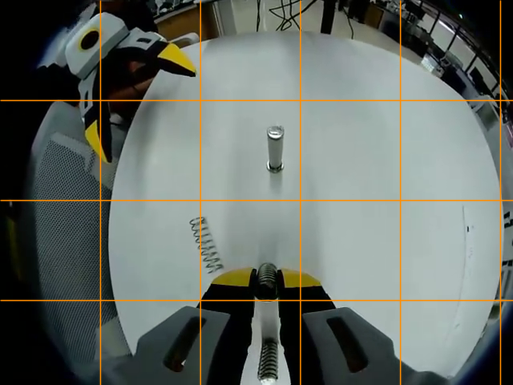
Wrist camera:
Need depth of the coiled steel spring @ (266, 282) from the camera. ~9.7 centimetres.
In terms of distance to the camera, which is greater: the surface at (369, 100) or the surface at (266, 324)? The surface at (369, 100).
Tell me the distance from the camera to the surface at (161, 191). ~17.0 centimetres.
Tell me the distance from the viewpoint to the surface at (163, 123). ~19.7 centimetres.
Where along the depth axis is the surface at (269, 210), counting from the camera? ~15.6 centimetres.
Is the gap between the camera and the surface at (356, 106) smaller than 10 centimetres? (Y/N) N.
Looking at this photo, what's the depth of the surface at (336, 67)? ~20.9 centimetres.
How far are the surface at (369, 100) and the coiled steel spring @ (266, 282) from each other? ~26.8 centimetres.
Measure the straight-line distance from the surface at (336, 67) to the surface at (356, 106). ~10.1 centimetres.
